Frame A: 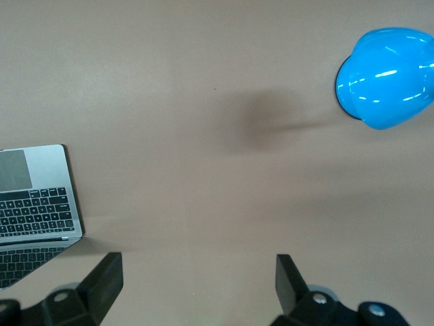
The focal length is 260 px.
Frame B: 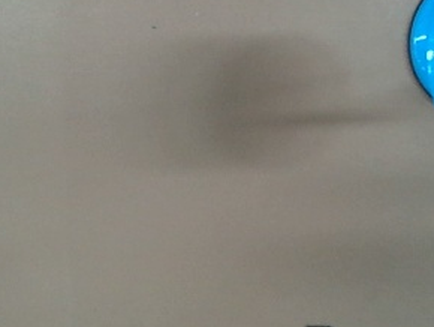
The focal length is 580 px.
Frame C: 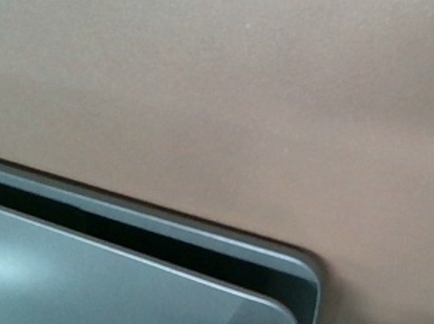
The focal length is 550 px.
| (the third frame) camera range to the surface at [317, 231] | 16.6 cm |
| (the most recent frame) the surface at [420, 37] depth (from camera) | 13.4 cm |
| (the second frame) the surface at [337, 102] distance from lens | 56.2 cm |
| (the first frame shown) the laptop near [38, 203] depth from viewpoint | 56.8 cm |
